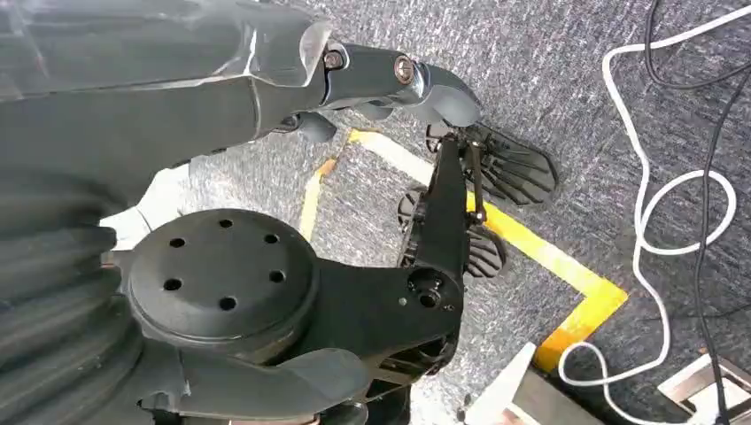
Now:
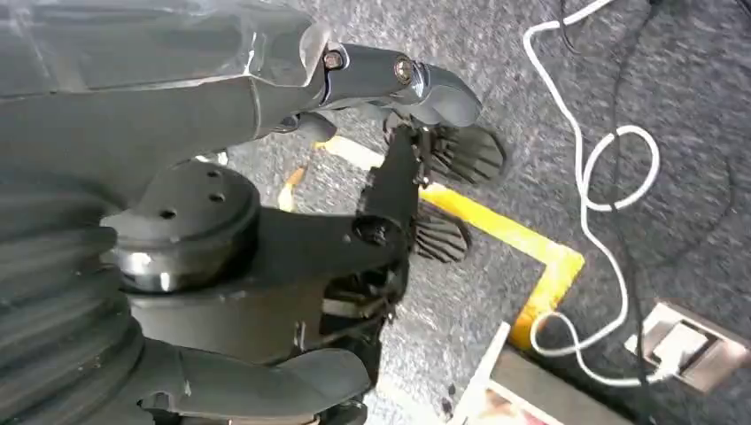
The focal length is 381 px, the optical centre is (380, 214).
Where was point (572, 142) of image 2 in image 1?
[637, 177]
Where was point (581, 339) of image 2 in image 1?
[611, 374]
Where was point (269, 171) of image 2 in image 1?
[298, 156]
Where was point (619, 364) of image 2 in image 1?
[648, 403]
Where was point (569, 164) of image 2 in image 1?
[629, 199]
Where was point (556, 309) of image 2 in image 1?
[588, 339]
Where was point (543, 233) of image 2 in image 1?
[586, 263]
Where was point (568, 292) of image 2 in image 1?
[603, 325]
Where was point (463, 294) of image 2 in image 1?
[490, 308]
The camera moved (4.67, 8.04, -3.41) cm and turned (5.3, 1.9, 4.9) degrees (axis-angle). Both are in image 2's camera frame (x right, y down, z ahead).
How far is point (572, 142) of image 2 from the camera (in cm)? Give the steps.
In image 1: (637, 177)
Lens distortion: small
With the camera's turn undone = (637, 177) rotated by (-5.3, -1.9, -4.9) degrees = (615, 192)
Disparity in y = 192 - 142 = 50 px
Pixels from centre = 192 - 214 = -22 px
Depth = (focal length × move down - pixels from centre × move ahead) / disparity = (381 × 8.04 - (-22) × (-3.41)) / 50 = (3063.24 - 75.02) / 50 = 2988.22 / 50 = 59.8 cm
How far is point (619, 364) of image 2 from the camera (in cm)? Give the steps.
In image 1: (648, 403)
Lens distortion: small
With the camera's turn undone = (648, 403) rotated by (-5.3, -1.9, -4.9) degrees = (659, 420)
Disparity in y = 420 - 364 = 56 px
Pixels from centre = 420 - 214 = 206 px
Depth = (focal length × move down - pixels from centre × move ahead) / disparity = (381 × 8.04 - 206 × (-3.41)) / 56 = (3063.24 - (-702.46)) / 56 = 3765.7 / 56 = 67.2 cm
